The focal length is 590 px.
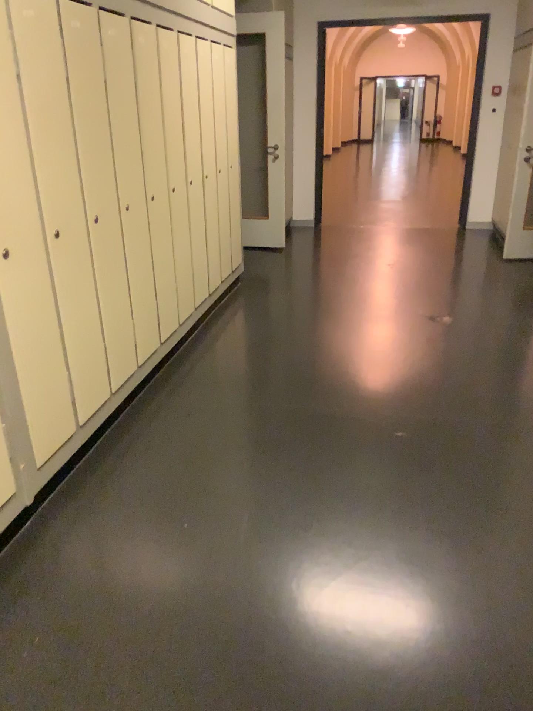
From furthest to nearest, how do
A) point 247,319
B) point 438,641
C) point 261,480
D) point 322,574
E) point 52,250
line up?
1. point 247,319
2. point 261,480
3. point 52,250
4. point 322,574
5. point 438,641

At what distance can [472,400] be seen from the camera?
2977 millimetres

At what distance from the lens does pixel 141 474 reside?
241 centimetres

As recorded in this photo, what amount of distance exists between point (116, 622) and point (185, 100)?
277 centimetres

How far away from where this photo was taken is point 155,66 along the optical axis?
9.55 ft

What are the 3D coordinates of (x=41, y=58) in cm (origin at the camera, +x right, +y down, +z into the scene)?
(-76, -99, 200)

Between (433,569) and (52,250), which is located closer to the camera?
(433,569)

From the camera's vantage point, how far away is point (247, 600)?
1.79m

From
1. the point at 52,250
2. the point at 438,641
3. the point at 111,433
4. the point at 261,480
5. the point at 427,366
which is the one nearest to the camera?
the point at 438,641

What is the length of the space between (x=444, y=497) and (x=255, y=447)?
2.69 ft

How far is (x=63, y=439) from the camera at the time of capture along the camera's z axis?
2.32m

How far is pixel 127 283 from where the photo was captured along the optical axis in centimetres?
280

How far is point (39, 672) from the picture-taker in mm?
1566

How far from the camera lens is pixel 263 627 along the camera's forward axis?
170 cm

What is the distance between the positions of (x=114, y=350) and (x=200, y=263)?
1294 mm

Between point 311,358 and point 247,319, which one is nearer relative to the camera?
point 311,358

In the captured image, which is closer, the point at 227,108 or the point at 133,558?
the point at 133,558

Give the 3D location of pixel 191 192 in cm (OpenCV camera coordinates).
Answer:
(-45, -95, 358)

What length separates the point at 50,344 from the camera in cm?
215

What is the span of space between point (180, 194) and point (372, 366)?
4.86 ft

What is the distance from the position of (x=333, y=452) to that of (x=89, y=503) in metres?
1.02

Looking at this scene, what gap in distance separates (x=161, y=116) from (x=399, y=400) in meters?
1.90

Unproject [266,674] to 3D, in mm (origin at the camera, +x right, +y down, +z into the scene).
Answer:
(3, 869, 1562)
